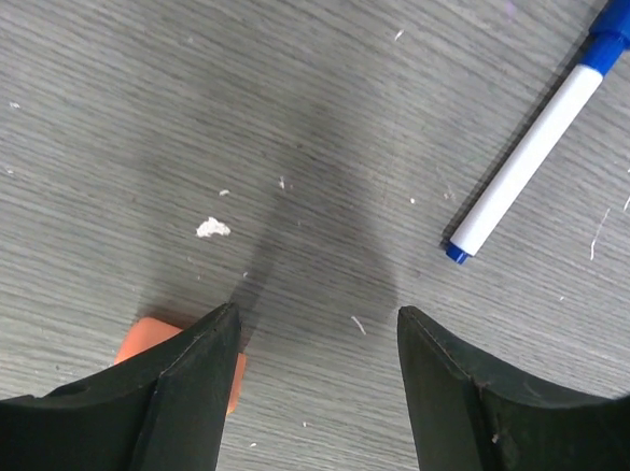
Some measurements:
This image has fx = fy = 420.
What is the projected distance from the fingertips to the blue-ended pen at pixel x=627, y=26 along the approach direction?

About 0.047 m.

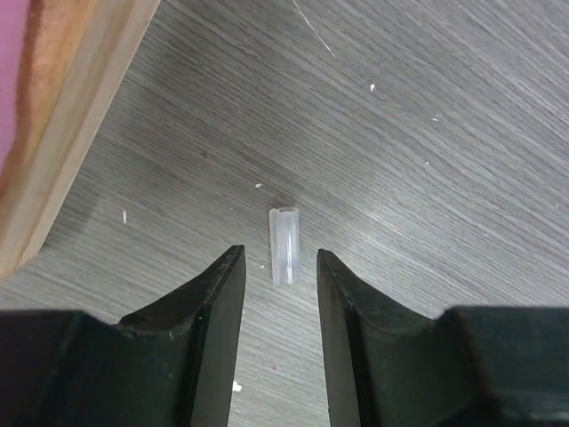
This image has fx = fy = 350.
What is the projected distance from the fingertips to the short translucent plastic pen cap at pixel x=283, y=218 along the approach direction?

About 0.032 m.

